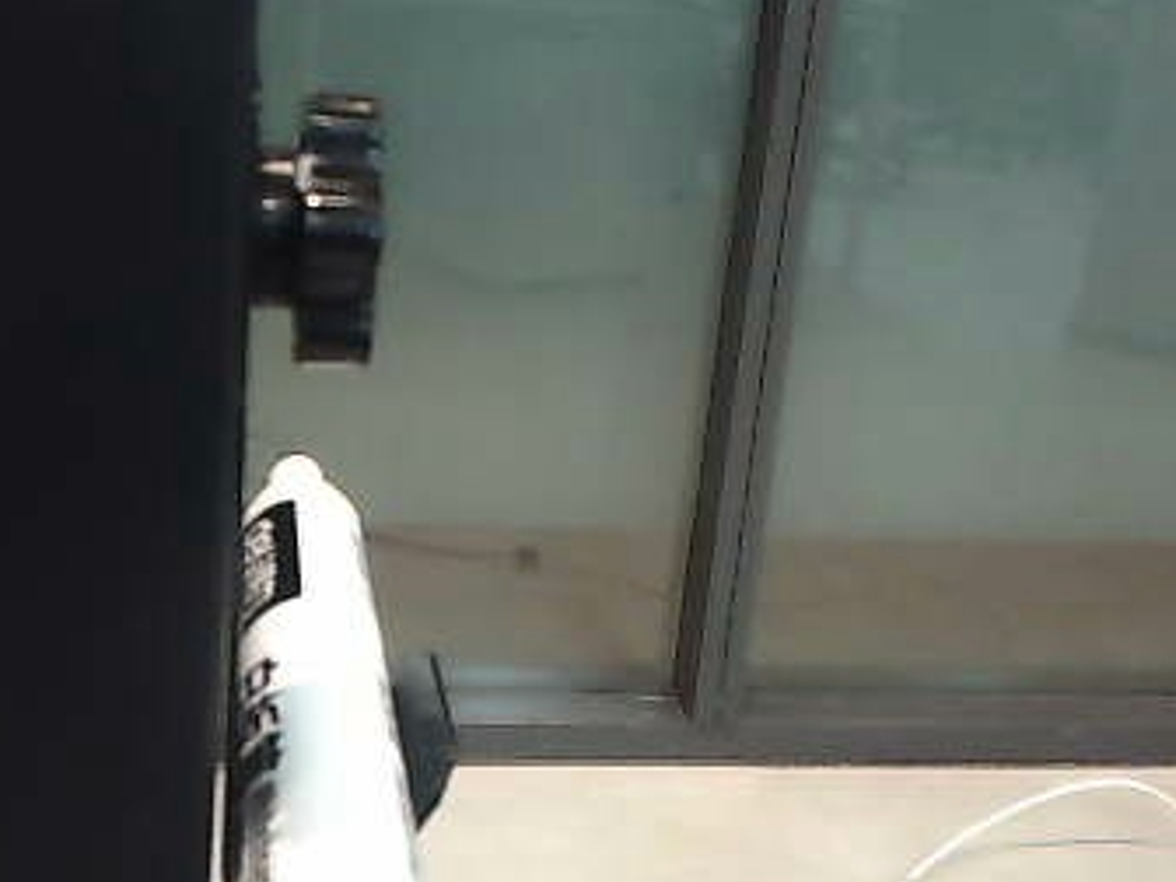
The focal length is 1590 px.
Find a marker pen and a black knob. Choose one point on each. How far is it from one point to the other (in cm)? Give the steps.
Marker pen: pixel (327, 880), depth ~ 11.7 cm
Black knob: pixel (327, 222), depth ~ 12.3 cm
Offset in the image plane ~ 4.9 cm
Depth offset = 12.3 - 11.7 = 0.6 cm
Total distance = sqrt(offset in the image plane**2 + depth offset**2) = sqrt(4.9**2 + 0.6**2) = 4.9 cm
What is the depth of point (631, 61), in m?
1.543
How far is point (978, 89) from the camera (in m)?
1.586
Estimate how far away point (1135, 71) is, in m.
1.601
